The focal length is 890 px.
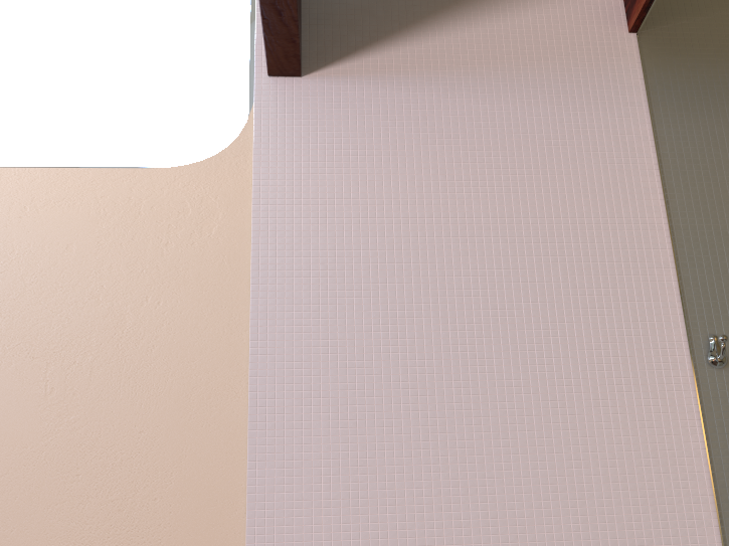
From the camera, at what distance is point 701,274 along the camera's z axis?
2.07 m

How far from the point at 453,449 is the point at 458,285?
41cm

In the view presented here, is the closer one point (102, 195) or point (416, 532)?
point (416, 532)

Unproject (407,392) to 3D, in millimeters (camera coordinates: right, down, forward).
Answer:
(101, 281, 2075)

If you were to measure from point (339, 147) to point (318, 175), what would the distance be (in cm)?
10

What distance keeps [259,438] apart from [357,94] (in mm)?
974

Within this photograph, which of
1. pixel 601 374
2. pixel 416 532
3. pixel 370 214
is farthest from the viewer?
pixel 370 214

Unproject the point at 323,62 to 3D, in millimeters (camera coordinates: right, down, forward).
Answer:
(-110, -569, 2472)

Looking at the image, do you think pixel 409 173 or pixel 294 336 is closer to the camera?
pixel 294 336

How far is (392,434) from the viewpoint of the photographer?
204 cm

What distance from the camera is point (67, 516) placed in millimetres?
1946

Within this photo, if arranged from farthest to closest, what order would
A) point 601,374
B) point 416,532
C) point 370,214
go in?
point 370,214 → point 601,374 → point 416,532

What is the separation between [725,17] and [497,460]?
3.67 feet

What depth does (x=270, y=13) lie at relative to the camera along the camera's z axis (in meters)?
2.20

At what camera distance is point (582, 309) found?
2178 mm

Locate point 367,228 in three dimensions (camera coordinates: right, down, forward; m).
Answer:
(0.01, -0.11, 2.25)

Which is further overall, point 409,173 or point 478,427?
point 409,173

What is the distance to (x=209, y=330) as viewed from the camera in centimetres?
212

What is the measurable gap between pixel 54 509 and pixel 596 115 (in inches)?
66.2

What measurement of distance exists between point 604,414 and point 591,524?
0.86 ft

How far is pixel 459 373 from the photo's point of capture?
6.89 ft

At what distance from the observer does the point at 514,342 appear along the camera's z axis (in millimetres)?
2135

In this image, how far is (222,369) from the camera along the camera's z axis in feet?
6.85
